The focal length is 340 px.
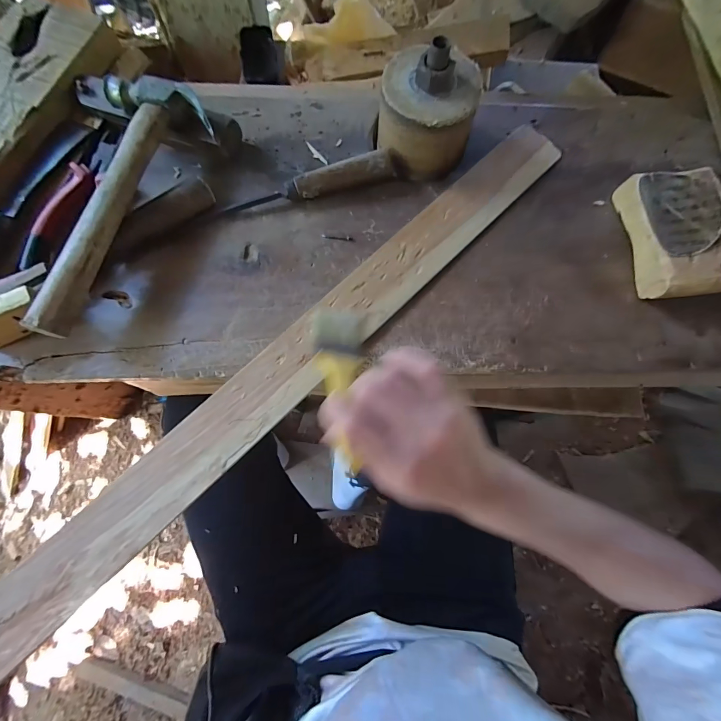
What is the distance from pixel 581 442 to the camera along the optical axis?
1.062 m

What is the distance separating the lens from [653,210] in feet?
1.102

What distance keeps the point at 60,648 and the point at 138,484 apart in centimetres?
118.0

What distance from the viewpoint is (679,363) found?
0.349 metres

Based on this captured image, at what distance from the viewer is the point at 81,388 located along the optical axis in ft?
2.932

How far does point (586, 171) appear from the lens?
1.339ft

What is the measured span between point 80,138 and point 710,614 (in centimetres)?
74.7

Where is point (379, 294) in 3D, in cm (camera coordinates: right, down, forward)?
(1.9, -6.9, 35.9)

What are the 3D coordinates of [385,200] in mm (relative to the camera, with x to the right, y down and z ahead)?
(29, -184, 397)

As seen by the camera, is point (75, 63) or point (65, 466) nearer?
point (75, 63)

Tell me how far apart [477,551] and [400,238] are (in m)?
0.457

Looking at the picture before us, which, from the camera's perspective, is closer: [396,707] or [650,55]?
[396,707]

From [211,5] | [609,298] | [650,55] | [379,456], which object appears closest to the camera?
[379,456]

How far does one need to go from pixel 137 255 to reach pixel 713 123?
2.281 ft

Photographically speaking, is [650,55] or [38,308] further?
[650,55]

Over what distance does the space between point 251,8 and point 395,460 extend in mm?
717

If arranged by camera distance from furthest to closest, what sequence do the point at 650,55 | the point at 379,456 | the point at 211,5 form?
the point at 650,55, the point at 211,5, the point at 379,456

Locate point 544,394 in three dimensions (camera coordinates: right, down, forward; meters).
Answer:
(0.236, 0.044, 0.443)

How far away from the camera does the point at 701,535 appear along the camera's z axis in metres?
0.964

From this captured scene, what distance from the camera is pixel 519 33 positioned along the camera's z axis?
49.32 inches

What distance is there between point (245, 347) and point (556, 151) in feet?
1.390

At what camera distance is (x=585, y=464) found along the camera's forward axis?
1027 mm

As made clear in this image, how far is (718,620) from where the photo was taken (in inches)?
10.28
